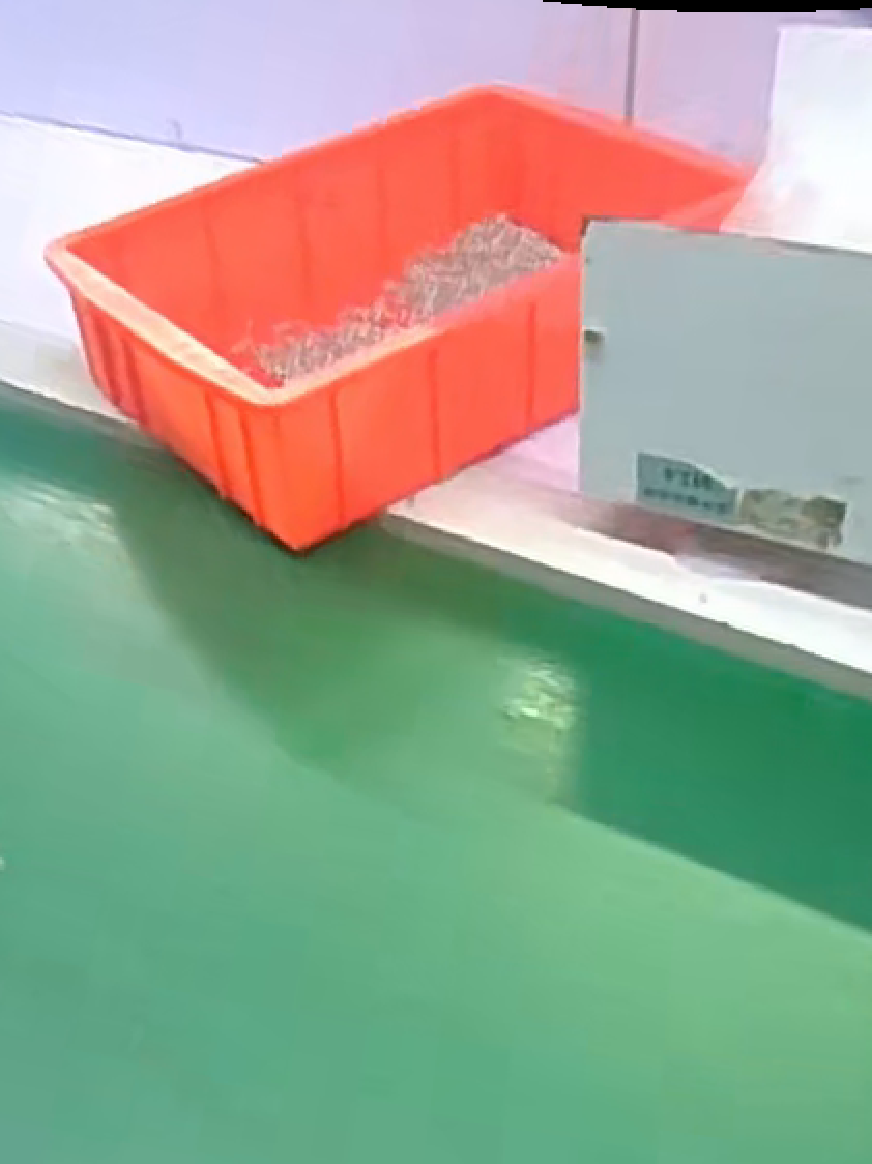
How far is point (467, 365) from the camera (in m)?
0.617
